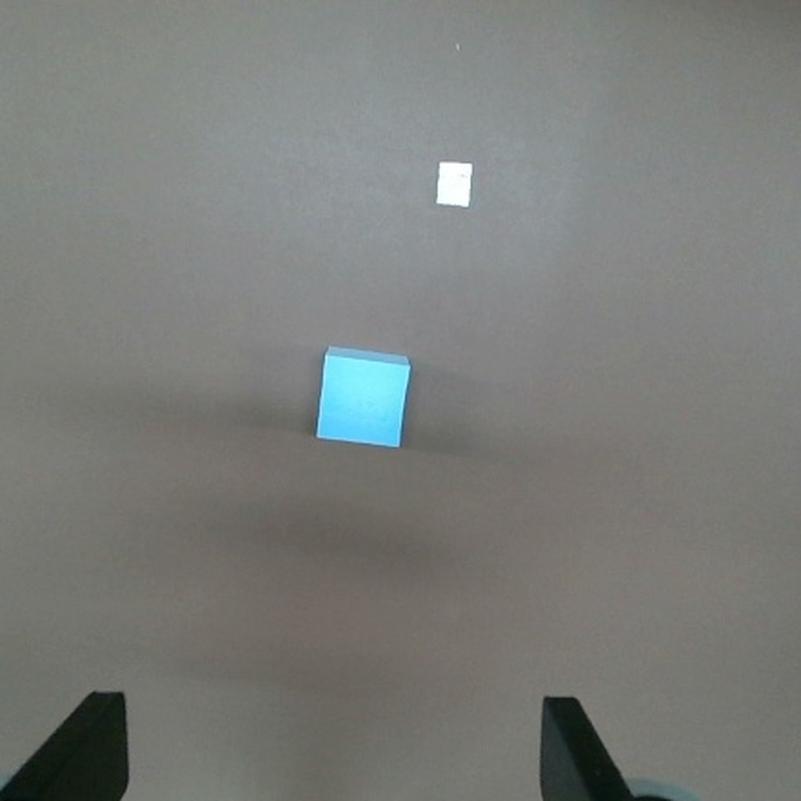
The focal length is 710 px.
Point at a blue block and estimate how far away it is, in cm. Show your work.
Pixel: (365, 382)
Edges: (357, 442), (369, 350)
Apparent size = √((369 - 357)² + (442 - 350)²) = 93 px
Physical size ≈ 6.9 cm
Depth = focal length × physical size / apparent size = 710 × 6.9 / 93 = 52.7 cm
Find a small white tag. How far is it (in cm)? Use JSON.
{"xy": [454, 177], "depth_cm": 51.6}
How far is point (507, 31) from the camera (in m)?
0.491
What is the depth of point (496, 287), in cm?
53.8
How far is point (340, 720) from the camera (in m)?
0.631
